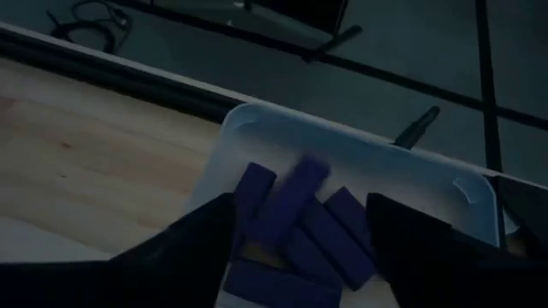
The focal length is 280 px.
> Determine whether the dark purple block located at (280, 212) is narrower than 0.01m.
No.
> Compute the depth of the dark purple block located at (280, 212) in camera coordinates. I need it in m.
Looks like 0.184m.
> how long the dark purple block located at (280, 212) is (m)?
It's about 0.071m long.
